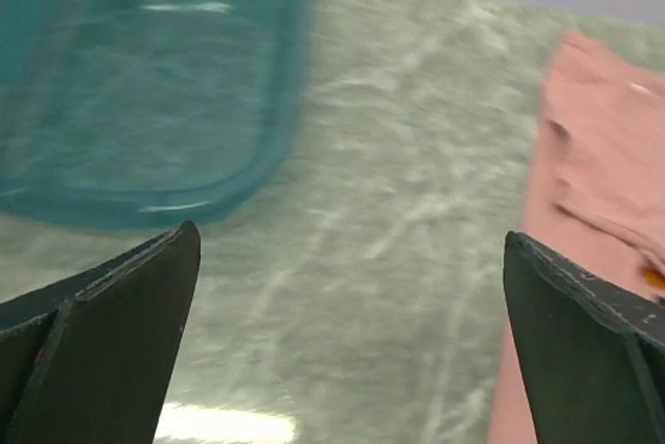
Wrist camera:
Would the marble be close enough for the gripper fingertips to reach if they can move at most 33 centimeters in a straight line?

Yes.

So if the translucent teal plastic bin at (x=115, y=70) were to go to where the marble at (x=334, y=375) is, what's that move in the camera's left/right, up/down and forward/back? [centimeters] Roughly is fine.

20 centimeters right; 23 centimeters down; 11 centimeters back.

